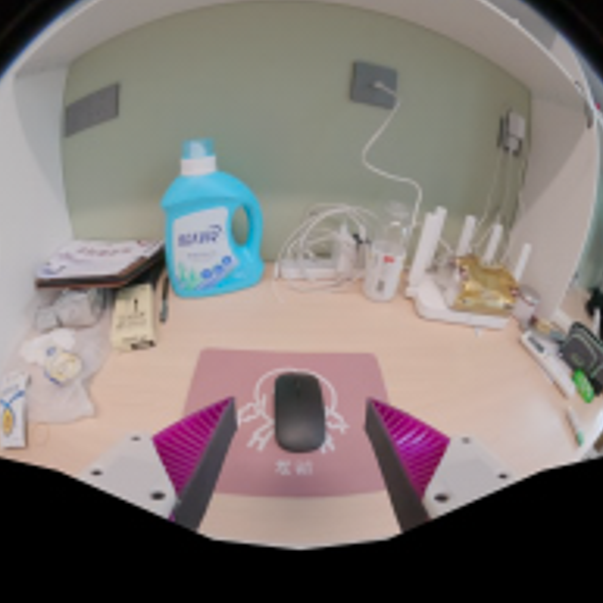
Query: How far back from the lens is the spot at (135, 267)?
(A) 409 mm
(B) 586 mm
(C) 839 mm
(D) 286 mm
Result: A
Query: How far off is the spot at (135, 267) from the spot at (95, 260)?
(A) 137 mm
(B) 14 mm
(C) 31 mm
(D) 65 mm
Result: A
Query: Given the spot at (95, 260) and the spot at (104, 282), return the one closer to the camera.
(A) the spot at (95, 260)
(B) the spot at (104, 282)
Result: B
Query: From the spot at (192, 104), how far is the spot at (298, 139)?
(A) 1918 mm
(B) 221 mm
(C) 454 mm
(D) 933 mm
Result: B
Query: Is the camera more than 800 mm away from the spot at (185, 376)?
(A) Yes
(B) No
Result: B
Query: Distance from camera: which is greater, the spot at (367, 226) or the spot at (192, 104)?
(A) the spot at (192, 104)
(B) the spot at (367, 226)
Result: B
Query: how far the spot at (104, 282) from the spot at (367, 226)
(A) 519 mm
(B) 290 mm
Result: A
Query: Tell me the distance between the camera and the spot at (298, 139).
(A) 266 mm
(B) 448 mm
Result: B
